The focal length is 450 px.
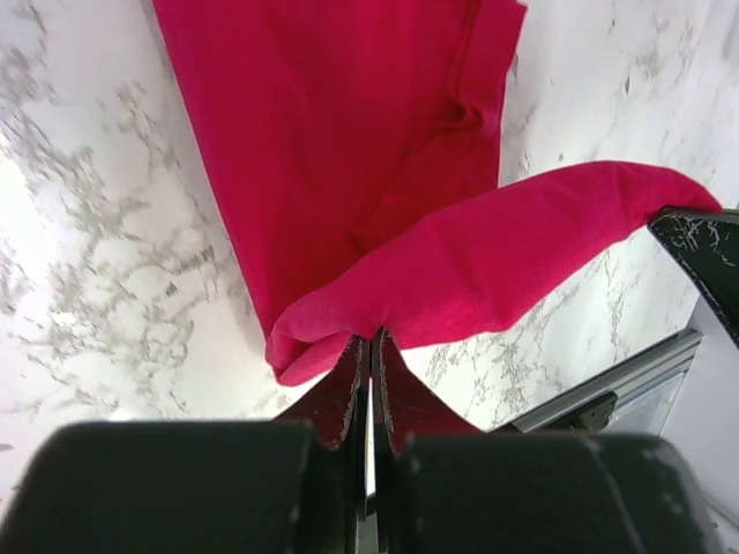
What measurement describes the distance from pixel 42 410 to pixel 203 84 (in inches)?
7.89

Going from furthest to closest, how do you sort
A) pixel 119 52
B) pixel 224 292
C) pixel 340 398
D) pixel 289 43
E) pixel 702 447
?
1. pixel 702 447
2. pixel 224 292
3. pixel 289 43
4. pixel 119 52
5. pixel 340 398

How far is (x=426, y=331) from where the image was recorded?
0.16 metres

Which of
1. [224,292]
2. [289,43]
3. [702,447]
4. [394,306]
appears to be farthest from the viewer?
[702,447]

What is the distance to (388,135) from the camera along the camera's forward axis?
26.4 centimetres

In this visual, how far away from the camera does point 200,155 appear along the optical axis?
230 millimetres

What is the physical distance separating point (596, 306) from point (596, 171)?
0.35 meters

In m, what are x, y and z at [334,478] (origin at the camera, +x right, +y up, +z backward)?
(-0.005, -0.022, -0.049)

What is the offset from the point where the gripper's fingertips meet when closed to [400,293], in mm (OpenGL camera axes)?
(10, 14, -3)

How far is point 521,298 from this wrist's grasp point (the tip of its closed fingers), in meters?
0.07

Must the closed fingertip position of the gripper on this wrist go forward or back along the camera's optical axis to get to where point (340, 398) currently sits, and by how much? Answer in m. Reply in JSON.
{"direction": "back", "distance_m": 0.064}

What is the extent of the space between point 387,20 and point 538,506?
0.26 metres

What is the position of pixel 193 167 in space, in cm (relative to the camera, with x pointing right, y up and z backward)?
(-9.4, 5.7, -23.1)

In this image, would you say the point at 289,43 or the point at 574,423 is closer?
the point at 289,43

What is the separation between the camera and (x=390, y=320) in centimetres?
14.8

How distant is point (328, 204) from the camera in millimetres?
264

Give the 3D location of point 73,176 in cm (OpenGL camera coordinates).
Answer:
(-14.0, 4.8, -20.7)

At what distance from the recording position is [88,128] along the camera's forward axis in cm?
20.2

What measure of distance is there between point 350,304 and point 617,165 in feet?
0.45

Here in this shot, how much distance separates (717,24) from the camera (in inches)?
14.99

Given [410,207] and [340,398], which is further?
[410,207]

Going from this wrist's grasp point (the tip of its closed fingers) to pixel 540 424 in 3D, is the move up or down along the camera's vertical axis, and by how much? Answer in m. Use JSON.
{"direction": "down", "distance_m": 0.159}

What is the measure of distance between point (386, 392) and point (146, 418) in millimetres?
256

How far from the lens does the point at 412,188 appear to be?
0.917 feet

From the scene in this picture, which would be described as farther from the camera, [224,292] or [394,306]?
[224,292]

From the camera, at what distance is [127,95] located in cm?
20.3

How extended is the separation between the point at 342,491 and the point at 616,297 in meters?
0.54
